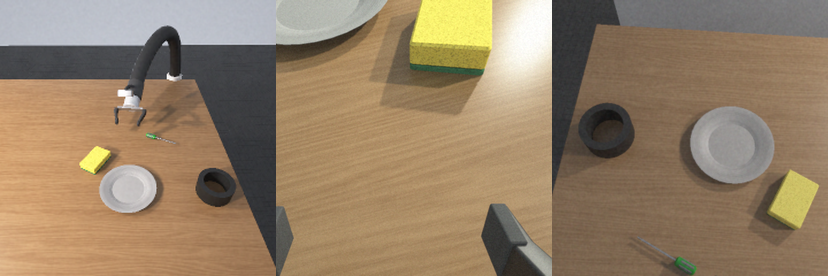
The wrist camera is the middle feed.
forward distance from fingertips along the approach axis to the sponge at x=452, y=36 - 5.3 inches
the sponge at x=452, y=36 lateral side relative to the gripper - right
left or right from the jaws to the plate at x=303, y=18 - left
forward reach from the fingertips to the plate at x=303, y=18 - 9.1 inches
